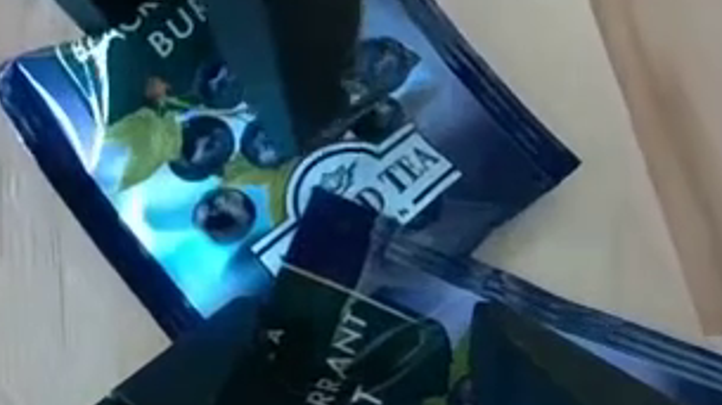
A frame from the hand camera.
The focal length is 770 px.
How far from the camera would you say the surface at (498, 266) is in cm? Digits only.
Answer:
11.1
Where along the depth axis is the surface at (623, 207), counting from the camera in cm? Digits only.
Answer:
11.8
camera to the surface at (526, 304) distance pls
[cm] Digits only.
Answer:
10.7
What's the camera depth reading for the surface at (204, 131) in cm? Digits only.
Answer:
11.1
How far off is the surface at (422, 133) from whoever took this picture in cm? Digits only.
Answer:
11.5
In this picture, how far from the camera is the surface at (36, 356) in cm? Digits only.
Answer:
9.9
